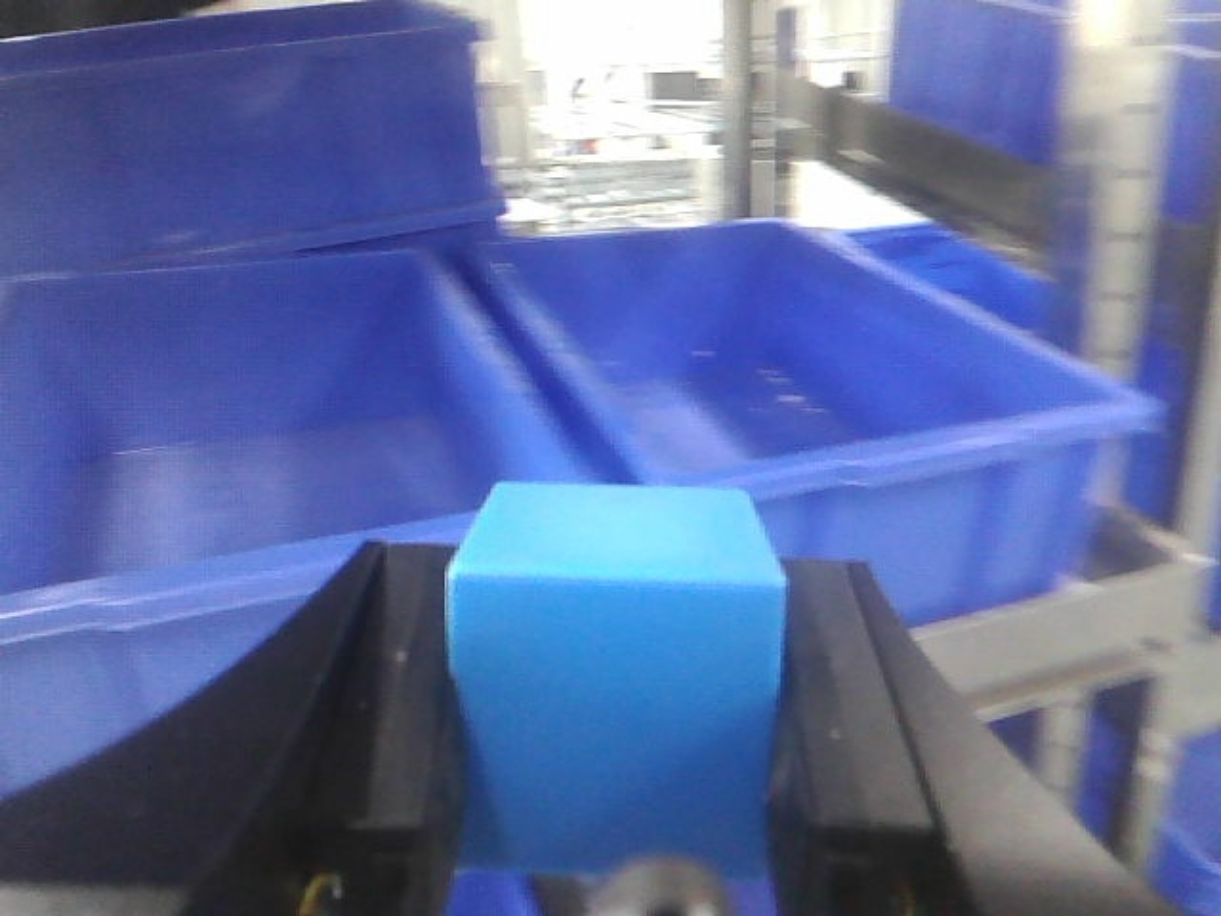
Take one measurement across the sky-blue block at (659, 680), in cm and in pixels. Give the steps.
Real size ≈ 3.4 cm
Opposite edges: (454, 675), (776, 683)
Apparent size = √((776 − 454)² + (683 − 675)²) = 322 px
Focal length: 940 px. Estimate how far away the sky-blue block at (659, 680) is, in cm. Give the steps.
Distance = focal length × real size ÷ apparent size = 940 × 3.4 ÷ 322 = 9.9 cm
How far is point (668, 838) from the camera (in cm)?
10.6
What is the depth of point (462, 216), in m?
0.893
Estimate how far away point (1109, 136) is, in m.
0.644
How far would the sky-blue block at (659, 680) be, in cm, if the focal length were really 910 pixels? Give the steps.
Distance = focal length × real size ÷ apparent size = 910 × 3.4 ÷ 322 = 9.6 cm
